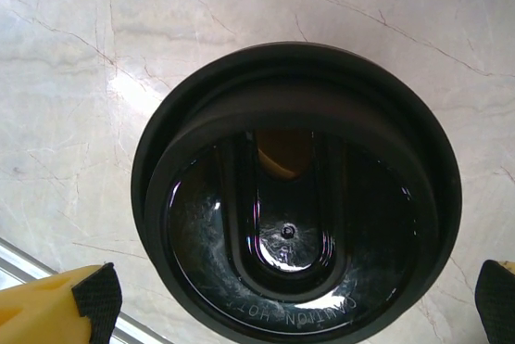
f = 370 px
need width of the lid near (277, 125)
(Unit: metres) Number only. 0.083
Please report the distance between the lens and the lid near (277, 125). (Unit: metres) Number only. 0.077
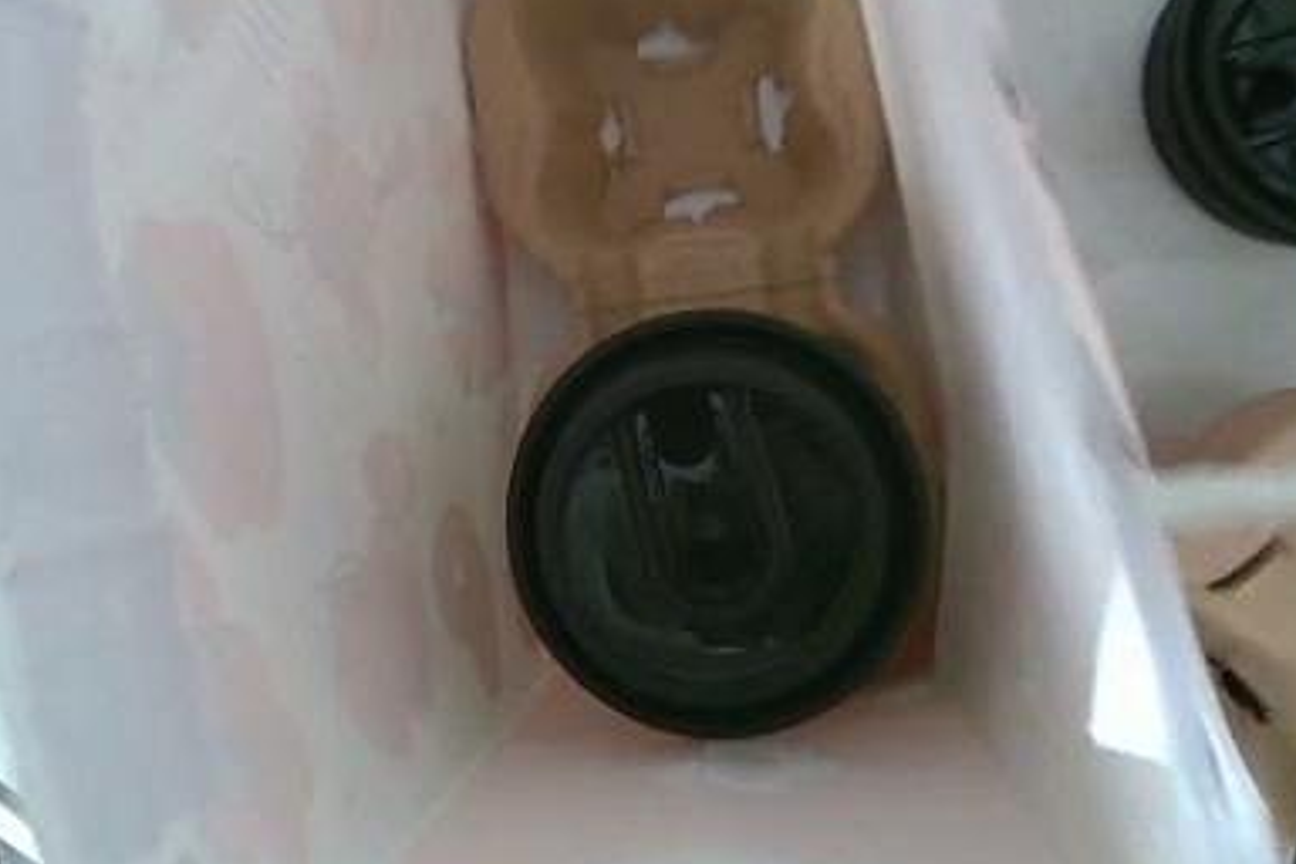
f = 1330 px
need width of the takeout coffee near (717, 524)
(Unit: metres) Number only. 0.086
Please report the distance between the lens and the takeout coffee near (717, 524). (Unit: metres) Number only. 0.270
